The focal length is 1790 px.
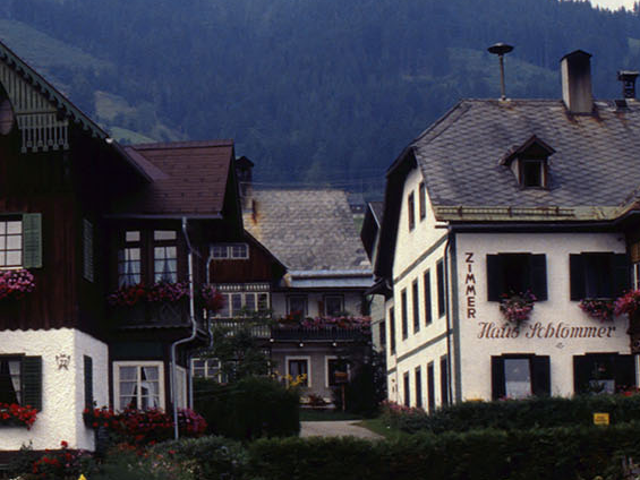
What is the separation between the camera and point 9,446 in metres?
40.8

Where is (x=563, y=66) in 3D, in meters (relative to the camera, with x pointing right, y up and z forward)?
(7.78, 5.58, 58.39)

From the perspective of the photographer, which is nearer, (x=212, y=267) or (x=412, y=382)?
(x=412, y=382)

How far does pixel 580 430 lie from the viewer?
3050 cm

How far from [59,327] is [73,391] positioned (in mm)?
1490

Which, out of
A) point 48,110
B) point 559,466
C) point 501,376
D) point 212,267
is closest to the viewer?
point 559,466

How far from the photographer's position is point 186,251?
145ft

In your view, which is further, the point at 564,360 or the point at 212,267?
the point at 212,267

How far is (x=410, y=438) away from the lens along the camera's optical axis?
99.4 feet

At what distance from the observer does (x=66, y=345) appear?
4096 centimetres

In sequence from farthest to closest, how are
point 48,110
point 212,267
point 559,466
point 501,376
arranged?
point 212,267 → point 501,376 → point 48,110 → point 559,466

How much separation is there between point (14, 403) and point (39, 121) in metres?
6.59

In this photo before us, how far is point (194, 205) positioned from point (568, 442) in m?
15.8

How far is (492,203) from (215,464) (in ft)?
72.7

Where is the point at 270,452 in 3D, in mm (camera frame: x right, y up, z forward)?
(-834, -3543, 30010)

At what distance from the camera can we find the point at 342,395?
7389 cm

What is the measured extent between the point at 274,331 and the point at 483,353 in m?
26.7

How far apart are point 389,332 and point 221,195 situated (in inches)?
874

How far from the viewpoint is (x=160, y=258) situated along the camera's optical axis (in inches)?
1758

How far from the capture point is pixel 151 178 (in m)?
44.6

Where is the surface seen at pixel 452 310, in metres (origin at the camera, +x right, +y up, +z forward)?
(3.67, -1.97, 50.52)

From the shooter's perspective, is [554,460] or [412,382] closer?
[554,460]

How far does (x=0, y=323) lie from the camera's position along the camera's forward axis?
136ft
